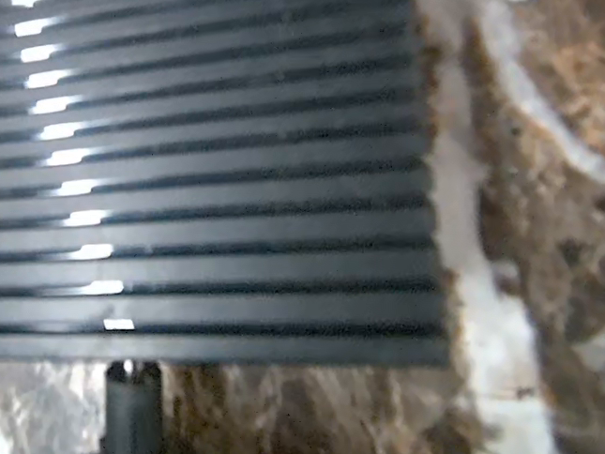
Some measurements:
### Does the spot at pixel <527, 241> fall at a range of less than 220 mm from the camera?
yes

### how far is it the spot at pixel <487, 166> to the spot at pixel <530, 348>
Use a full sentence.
Measured point to point, the spot at pixel <487, 166> and the spot at pixel <530, 348> are 23 mm apart.

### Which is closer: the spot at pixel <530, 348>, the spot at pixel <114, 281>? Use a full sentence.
The spot at pixel <530, 348> and the spot at pixel <114, 281> differ in depth, and the closer of them is the spot at pixel <114, 281>.

